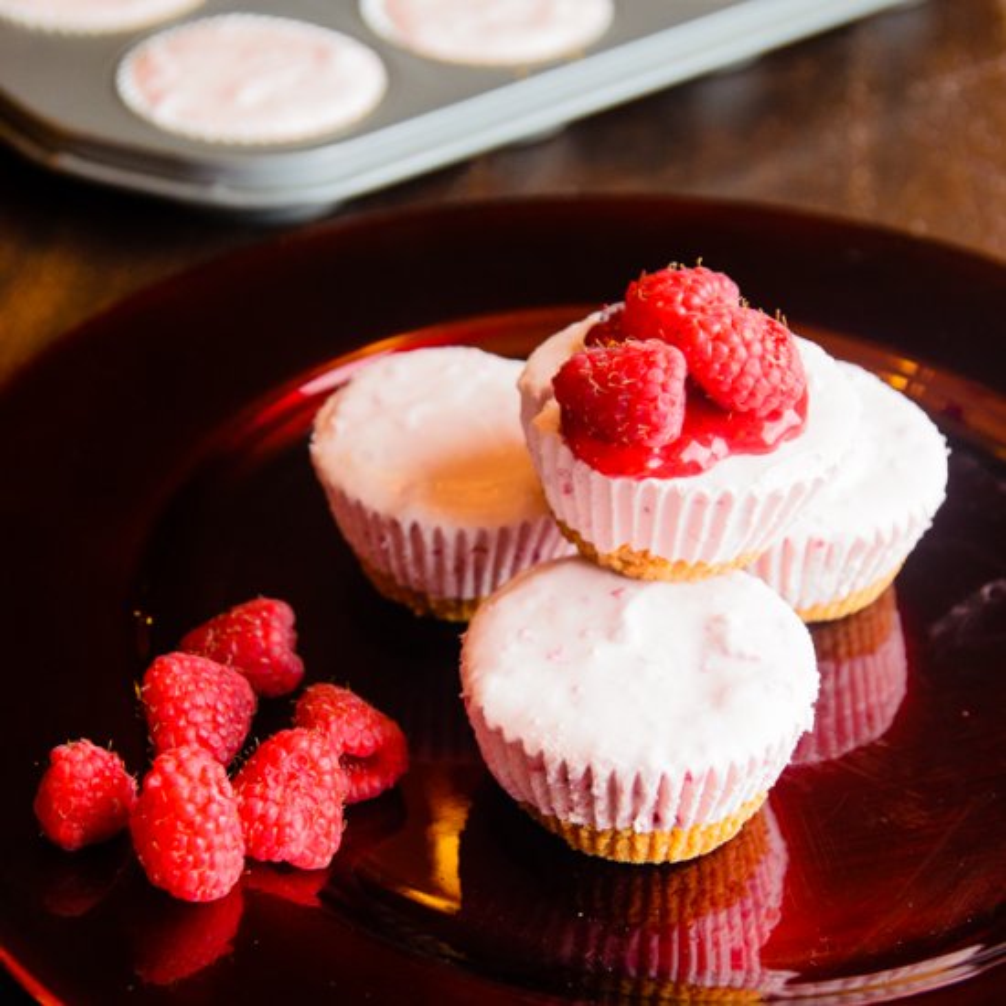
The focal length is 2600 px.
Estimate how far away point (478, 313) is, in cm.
66.7
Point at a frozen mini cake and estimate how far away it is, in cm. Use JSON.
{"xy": [637, 703], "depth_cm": 50.0}
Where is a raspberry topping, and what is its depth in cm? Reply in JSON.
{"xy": [684, 388], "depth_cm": 50.8}
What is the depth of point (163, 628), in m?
0.57
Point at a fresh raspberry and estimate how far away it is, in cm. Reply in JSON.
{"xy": [189, 825], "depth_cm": 48.2}
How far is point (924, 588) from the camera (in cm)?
58.5
